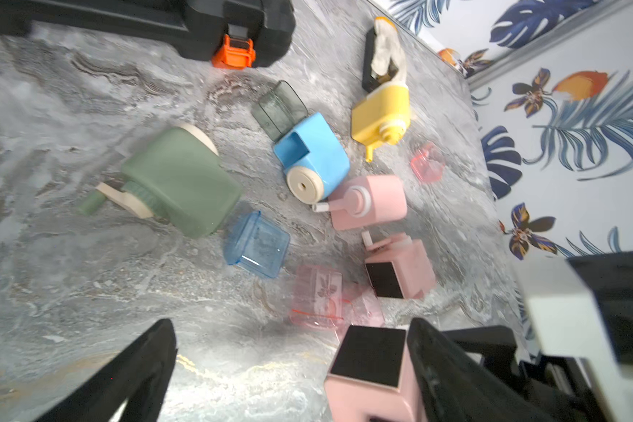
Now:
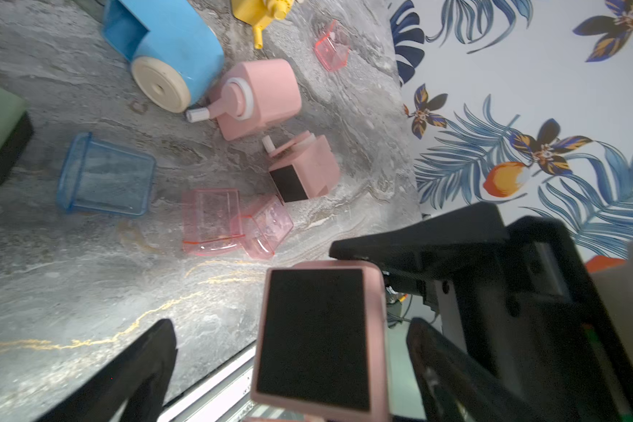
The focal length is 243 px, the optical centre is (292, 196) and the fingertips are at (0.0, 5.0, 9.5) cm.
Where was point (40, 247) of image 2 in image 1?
[208, 285]
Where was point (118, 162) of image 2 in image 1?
[269, 235]
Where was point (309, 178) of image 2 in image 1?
[406, 278]
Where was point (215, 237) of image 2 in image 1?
[315, 313]
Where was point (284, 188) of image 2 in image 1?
[377, 283]
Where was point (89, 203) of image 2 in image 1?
[247, 261]
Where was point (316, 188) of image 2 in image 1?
[412, 290]
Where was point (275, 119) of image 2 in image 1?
[385, 221]
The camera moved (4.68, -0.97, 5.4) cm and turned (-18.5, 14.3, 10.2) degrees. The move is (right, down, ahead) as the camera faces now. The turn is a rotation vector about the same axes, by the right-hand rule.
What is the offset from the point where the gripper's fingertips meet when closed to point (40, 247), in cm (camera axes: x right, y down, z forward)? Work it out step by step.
In image 1: (208, 285)
Lens distortion: small
With the camera's turn undone = (208, 285) rotated by (18.5, -14.3, -10.2) degrees = (154, 227)
Parallax in x = 154 - 40 = 114 px
Pixels from centre = 154 - 292 = -138 px
Depth = (focal length * move right - pixels from centre * move ahead) / parallax = (243 * 4.68 - (-138) * 5.4) / 114 = (1137.24 - (-745.2)) / 114 = 1882.44 / 114 = 16.5 cm
Right of the camera ~ -17.1 cm
Down from the camera ~ 3.3 cm
From the fingertips = (right, down, depth) - fingertips = (-17.1, 3.3, 16.5) - (0.0, 5.0, 9.5) = (-17.1, -1.7, 7.0) cm
Would closing now pinch that exact spot? no
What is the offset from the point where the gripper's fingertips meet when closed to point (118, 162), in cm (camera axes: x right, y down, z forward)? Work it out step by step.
In image 1: (269, 235)
Lens distortion: small
With the camera's turn undone = (269, 235) rotated by (18.5, -14.3, -10.2) degrees = (206, 165)
Parallax in x = 206 - 118 = 88 px
Pixels from centre = 206 - 292 = -86 px
Depth = (focal length * move right - pixels from centre * move ahead) / parallax = (243 * 4.68 - (-86) * 5.4) / 88 = (1137.24 - (-464.4)) / 88 = 1601.64 / 88 = 18.2 cm
Right of the camera ~ -13.0 cm
Down from the camera ~ -2.3 cm
From the fingertips = (right, down, depth) - fingertips = (-13.0, -2.3, 18.2) - (0.0, 5.0, 9.5) = (-13.0, -7.3, 8.7) cm
Would closing now pinch that exact spot? no
